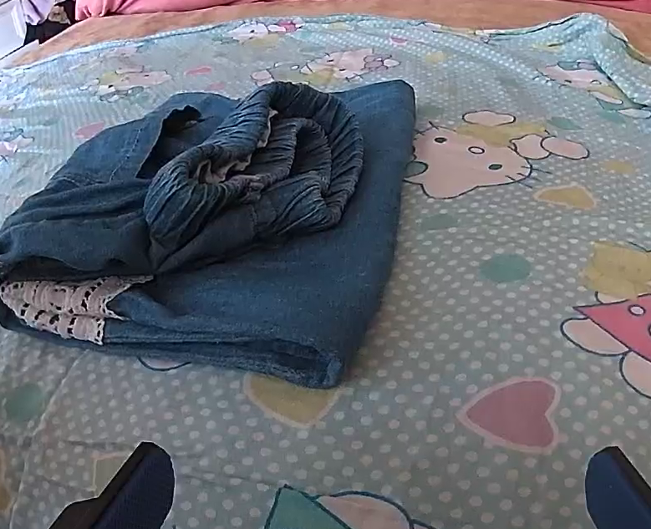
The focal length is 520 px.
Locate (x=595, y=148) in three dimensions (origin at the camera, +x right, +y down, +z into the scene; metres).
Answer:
(0.168, -0.077, 0.288)

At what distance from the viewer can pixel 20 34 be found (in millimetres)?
1495

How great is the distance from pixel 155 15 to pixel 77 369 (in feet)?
2.64

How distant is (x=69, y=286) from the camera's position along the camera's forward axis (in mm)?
204

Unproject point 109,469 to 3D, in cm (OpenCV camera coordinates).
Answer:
(-8.2, 7.3, 16.7)

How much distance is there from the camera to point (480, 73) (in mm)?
394

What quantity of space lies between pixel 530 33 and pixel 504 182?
30.8 cm

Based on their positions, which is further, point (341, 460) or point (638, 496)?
point (341, 460)

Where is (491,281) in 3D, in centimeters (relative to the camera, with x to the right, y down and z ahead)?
(6.7, 0.6, 20.0)

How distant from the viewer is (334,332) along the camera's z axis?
0.17m

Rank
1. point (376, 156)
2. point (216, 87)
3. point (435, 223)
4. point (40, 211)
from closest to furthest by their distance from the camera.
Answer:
point (40, 211) < point (435, 223) < point (376, 156) < point (216, 87)

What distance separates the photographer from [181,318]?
18.4cm

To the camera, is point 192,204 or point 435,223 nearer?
point 192,204

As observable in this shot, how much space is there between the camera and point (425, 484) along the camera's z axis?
144 millimetres

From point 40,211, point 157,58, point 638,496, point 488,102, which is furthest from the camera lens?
point 157,58

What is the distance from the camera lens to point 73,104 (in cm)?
48.6

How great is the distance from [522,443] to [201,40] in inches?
23.73

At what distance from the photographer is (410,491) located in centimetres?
14.3

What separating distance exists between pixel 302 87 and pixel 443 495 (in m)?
0.20

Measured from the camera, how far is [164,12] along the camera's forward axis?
82.1cm

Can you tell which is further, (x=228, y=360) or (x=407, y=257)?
(x=407, y=257)

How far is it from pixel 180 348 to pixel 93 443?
5.2 cm

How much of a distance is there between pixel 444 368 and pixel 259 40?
494 mm
